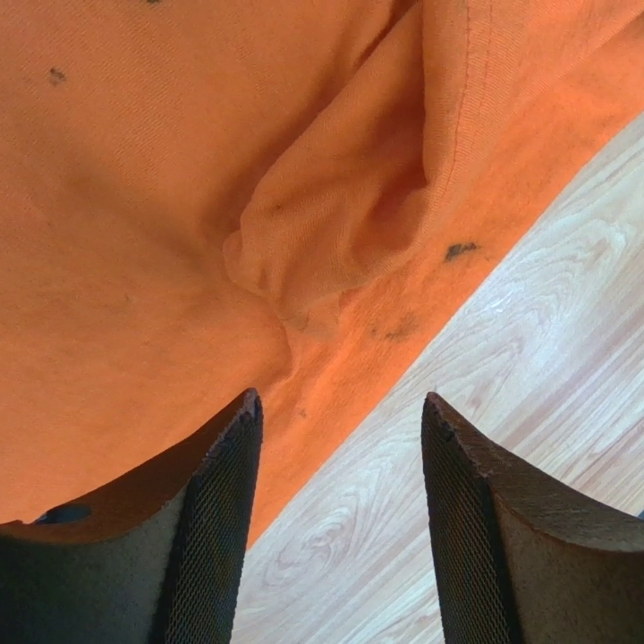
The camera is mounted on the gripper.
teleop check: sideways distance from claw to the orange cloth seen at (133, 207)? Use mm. left 52
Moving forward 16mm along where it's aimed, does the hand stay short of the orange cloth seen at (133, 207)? Yep.
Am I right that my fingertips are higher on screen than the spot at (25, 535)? Yep.
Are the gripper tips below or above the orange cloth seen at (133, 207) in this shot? Below.
